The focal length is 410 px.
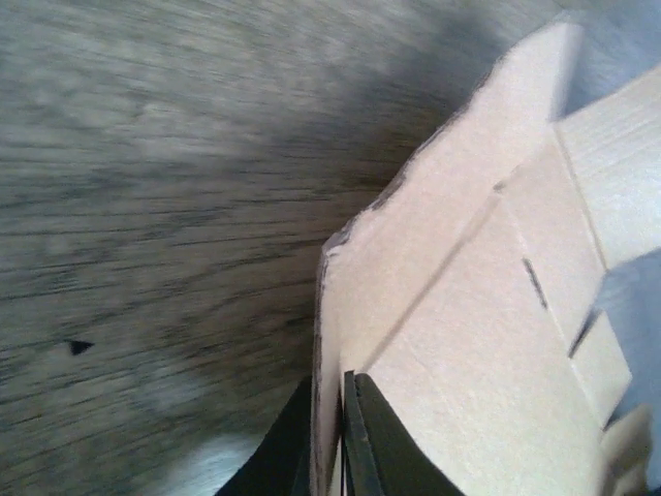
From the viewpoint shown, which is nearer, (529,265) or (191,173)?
(191,173)

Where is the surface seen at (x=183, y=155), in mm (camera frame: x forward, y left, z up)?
(93, 35, 22)

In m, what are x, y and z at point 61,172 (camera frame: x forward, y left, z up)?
(0.079, 0.054, 0.016)

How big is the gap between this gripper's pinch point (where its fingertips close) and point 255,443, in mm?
26

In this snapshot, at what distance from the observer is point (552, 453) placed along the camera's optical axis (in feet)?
0.625

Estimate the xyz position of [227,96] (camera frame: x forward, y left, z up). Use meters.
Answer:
(0.100, 0.027, 0.038)

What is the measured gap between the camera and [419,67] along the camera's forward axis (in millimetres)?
144

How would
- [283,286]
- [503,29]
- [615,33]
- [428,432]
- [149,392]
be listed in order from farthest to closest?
[615,33] → [503,29] → [428,432] → [283,286] → [149,392]

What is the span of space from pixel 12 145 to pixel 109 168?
0.053ft

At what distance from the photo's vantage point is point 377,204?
0.424 ft

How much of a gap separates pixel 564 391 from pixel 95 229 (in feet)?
0.710

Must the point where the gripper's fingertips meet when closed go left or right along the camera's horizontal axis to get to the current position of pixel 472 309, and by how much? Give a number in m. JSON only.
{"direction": "right", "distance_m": 0.053}

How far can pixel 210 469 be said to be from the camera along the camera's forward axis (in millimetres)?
95

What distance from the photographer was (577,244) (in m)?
0.216

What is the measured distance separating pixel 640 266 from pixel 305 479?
313 millimetres

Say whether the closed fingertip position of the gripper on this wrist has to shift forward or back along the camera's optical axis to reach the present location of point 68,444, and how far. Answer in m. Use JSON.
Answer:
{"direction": "back", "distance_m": 0.017}

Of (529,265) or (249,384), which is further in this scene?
(529,265)

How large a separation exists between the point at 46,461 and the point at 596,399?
0.834ft

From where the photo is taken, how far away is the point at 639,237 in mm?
225

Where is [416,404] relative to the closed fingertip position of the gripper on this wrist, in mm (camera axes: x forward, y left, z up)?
(39, -27, -16)

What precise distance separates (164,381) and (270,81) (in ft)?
0.260

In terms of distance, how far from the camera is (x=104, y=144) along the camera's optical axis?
83 mm

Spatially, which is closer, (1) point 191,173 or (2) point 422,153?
(1) point 191,173

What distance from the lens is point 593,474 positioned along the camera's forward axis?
218 millimetres

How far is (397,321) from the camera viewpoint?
0.429 feet

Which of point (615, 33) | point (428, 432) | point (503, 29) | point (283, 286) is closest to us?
point (283, 286)
